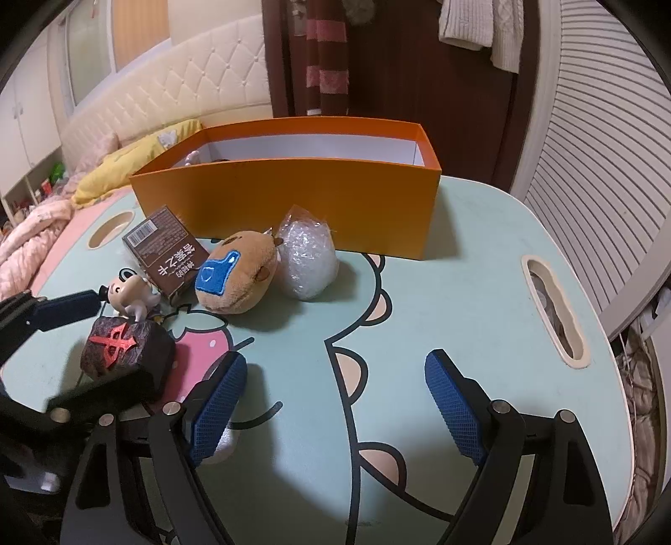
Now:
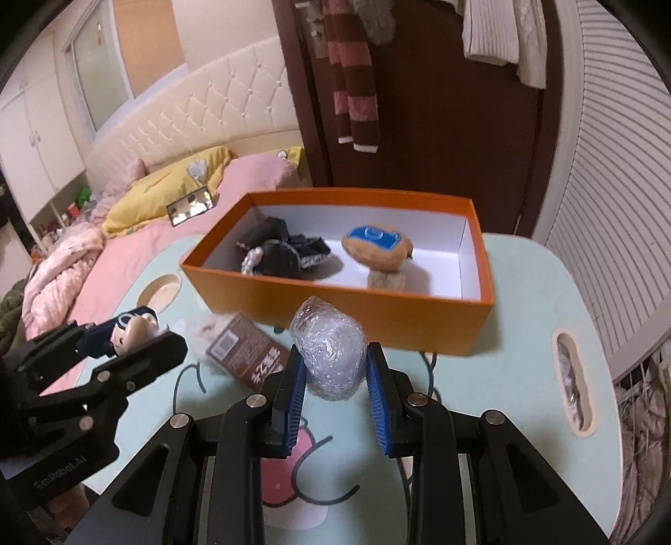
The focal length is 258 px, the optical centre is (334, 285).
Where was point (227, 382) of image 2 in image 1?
hidden
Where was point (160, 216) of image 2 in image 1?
[127, 184]
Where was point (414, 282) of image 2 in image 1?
hidden
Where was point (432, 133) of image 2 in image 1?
[400, 110]
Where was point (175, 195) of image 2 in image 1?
[143, 161]
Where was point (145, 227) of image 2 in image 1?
[112, 195]
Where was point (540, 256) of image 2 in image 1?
[504, 198]
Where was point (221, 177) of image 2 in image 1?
hidden
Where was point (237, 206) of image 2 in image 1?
[192, 138]
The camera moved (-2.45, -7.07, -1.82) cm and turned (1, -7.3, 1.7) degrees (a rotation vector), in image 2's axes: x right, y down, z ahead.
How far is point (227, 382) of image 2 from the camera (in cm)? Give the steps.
In image 1: hidden, so can't triangulate
Depth by eye ≈ 19.0 cm
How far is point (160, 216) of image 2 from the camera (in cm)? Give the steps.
In image 1: (127, 184)
Lens distortion: too large to triangulate
Depth by eye ≈ 68.5 cm
